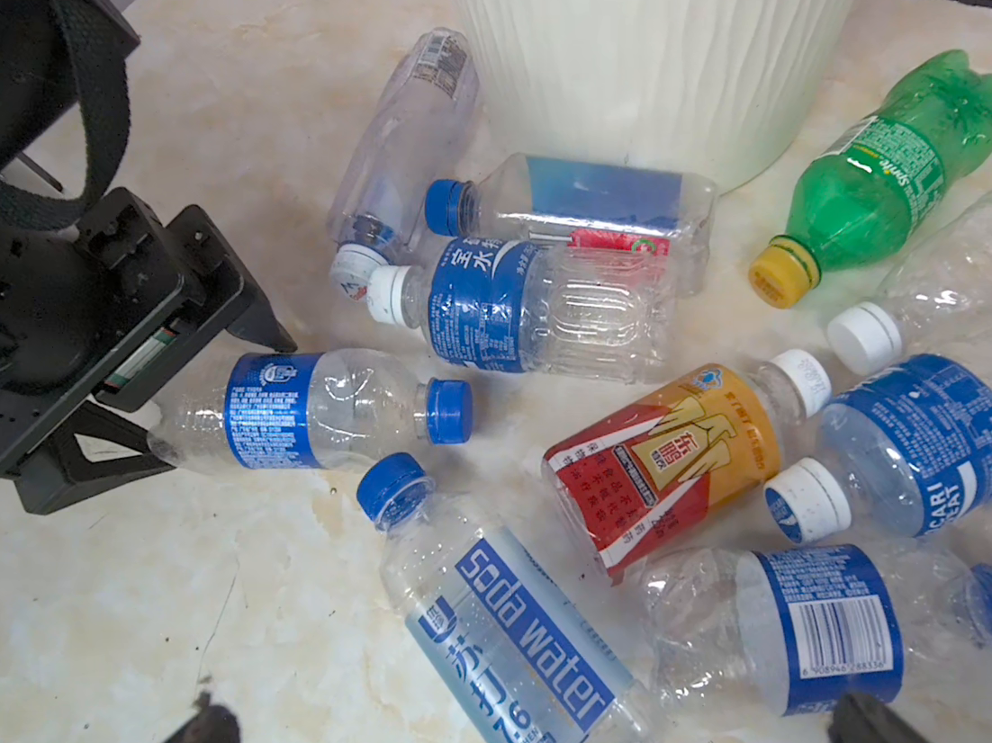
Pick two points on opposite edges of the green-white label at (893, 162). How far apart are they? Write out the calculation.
True span ≈ 5.5 cm
Edges: (850, 127), (939, 199)
Span in the image = sqrt((939 - 850)^2 + (199 - 127)^2) = 114 px
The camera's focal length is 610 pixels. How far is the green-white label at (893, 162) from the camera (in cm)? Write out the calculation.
Depth = focal length * true span / span in the image = 610 * 5.5 / 114 = 29.4 cm
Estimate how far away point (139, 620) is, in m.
0.310
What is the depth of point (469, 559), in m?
0.246
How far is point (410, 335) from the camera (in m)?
0.361
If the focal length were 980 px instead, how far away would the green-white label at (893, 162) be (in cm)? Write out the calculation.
Depth = focal length * true span / span in the image = 980 * 5.5 / 114 = 47.3 cm
